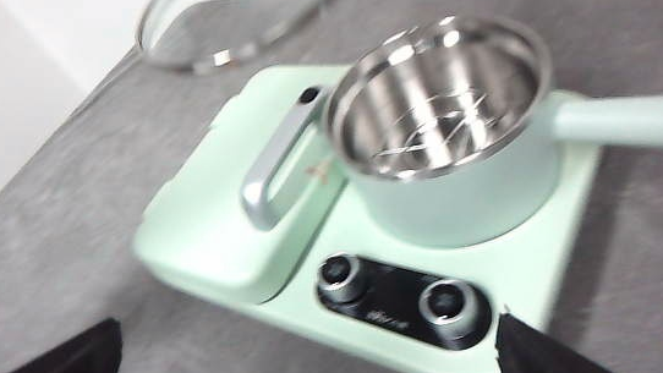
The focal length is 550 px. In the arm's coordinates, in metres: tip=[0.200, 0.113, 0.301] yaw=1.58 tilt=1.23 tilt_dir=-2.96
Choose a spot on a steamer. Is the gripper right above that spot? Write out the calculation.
Steamer: pixel (445, 131)
Spot straight below the gripper: below the image
Error right in the image ≈ 0.032 m
Error up in the image ≈ 0.266 m
Image right, in the arm's axes = (cos(yaw), sin(yaw)) = (cos(1.58), sin(1.58)) = (-0.009, 1.000)
Image up, in the arm's axes = (-sin(yaw), cos(yaw)) = (-1.000, -0.009)
Move = error right × image right + error up × image up = 0.032 × (-0.009, 1.000) + 0.266 × (-1.000, -0.009) = (-0.266, 0.030) m
New position = tip + move = (0.200, 0.113) + (-0.266, 0.030) = (-0.066, 0.143) m
Distance to move = √((-0.266)² + 0.030²) = 0.268 m
Lined up (within 0.02 m)? 0.268 ≥ 0.02, so no
